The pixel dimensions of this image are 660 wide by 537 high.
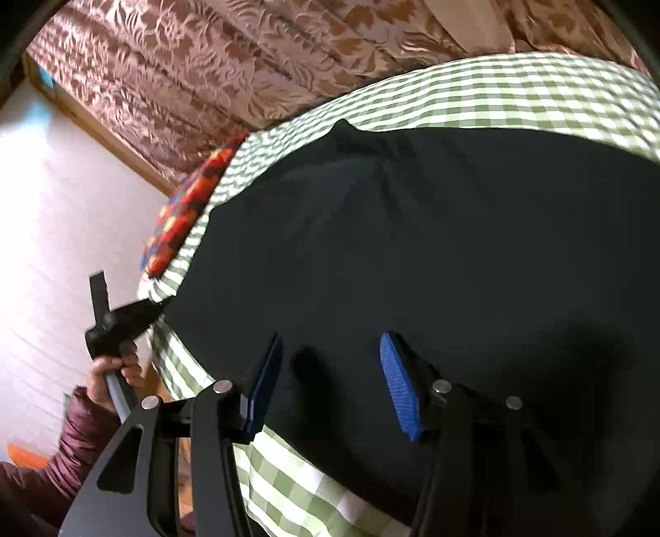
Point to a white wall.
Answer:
(62, 206)

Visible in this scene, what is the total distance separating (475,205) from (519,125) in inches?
4.41

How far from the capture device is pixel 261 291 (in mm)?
197

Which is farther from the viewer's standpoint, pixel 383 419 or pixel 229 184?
pixel 229 184

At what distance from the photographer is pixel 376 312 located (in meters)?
0.128

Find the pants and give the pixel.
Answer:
(412, 247)

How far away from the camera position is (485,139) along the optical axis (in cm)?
13.1

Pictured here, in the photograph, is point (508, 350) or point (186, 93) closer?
point (508, 350)

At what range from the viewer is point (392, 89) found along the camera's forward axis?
28.1 centimetres

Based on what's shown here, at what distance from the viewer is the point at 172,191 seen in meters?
1.459

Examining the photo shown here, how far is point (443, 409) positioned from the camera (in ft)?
0.208

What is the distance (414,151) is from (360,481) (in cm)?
20.1

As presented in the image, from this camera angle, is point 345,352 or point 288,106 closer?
point 345,352

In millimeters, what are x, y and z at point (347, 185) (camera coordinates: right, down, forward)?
(13, -67, 180)

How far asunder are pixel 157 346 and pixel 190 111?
62.7cm

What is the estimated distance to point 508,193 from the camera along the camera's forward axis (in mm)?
110

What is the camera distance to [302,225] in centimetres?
19.8

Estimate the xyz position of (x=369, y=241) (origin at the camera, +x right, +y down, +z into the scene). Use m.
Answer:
(0.024, -0.021, 0.150)

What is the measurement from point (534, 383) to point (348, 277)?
0.115m
